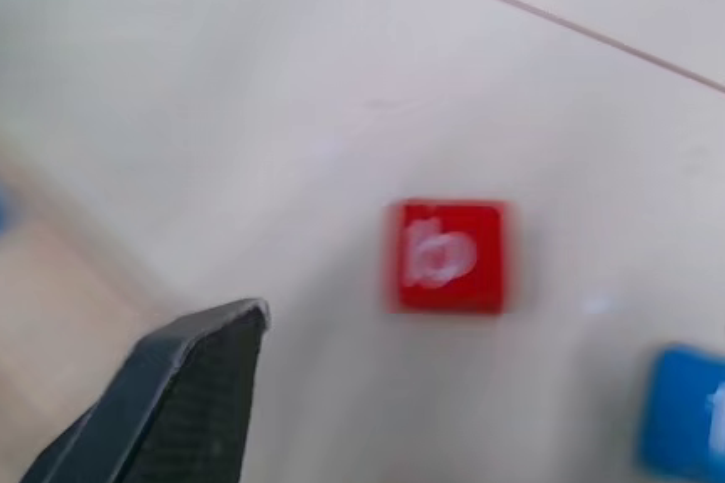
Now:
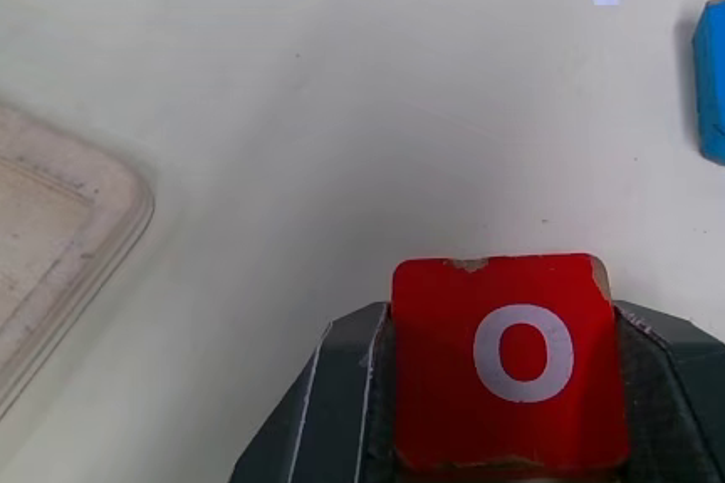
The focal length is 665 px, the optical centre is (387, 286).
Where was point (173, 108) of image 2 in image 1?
hidden
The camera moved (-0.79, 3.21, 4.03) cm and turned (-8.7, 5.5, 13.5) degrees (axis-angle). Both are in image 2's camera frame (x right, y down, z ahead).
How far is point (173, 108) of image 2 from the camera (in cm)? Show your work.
In image 1: hidden, so can't triangulate
Estimated depth ≈ 13.7 cm
